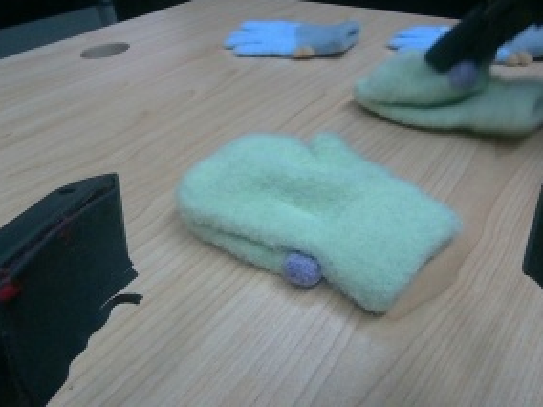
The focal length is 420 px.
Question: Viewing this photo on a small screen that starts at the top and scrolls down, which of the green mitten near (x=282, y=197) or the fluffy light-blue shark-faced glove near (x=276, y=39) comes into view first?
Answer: the fluffy light-blue shark-faced glove

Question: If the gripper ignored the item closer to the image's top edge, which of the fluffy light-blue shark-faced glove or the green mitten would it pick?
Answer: the green mitten

